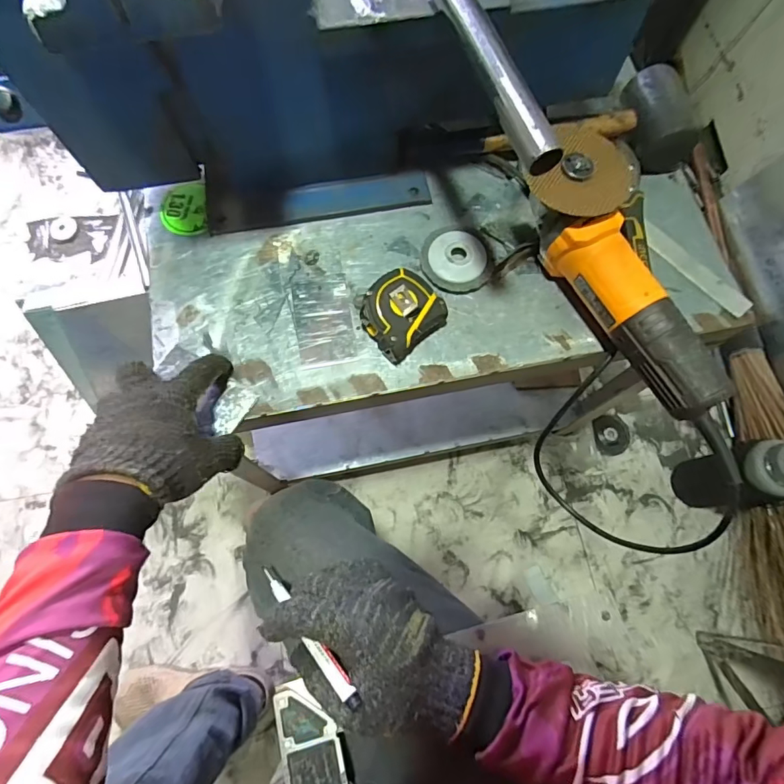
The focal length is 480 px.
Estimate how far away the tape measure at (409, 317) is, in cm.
45.8
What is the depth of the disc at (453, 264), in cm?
49.9
